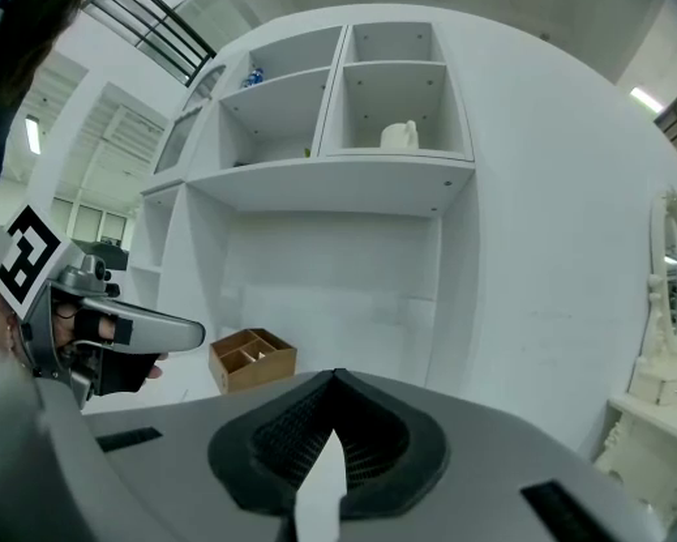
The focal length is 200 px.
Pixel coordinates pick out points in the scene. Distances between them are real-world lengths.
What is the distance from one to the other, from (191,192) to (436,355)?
2.536 ft

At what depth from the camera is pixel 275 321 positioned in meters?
0.621

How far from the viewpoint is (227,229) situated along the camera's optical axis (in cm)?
62.3

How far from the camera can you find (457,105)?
0.955 feet

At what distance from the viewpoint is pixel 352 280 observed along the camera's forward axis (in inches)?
22.44

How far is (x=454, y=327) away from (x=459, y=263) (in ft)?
0.403

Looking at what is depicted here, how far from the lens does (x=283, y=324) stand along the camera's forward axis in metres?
0.612

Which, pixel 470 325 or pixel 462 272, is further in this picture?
pixel 462 272

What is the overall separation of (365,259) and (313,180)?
0.263 m

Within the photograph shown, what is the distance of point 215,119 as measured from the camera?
47.7cm

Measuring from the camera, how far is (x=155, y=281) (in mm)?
584

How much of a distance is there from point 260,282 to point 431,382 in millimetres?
591

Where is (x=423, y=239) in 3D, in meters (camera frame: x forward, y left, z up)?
(0.530, -0.240, 0.089)

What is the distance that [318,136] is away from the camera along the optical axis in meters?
0.353

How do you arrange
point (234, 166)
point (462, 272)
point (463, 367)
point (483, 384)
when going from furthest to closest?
point (234, 166)
point (462, 272)
point (463, 367)
point (483, 384)

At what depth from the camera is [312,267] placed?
0.608m

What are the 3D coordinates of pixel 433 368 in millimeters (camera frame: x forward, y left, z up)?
(401, -220, -225)

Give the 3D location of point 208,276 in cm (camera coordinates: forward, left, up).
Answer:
(56.5, 42.0, -1.6)

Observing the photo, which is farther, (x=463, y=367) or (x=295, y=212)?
(x=295, y=212)

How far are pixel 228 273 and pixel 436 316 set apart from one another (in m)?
0.716

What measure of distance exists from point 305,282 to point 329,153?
381mm

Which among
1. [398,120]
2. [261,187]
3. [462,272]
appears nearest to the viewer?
[462,272]
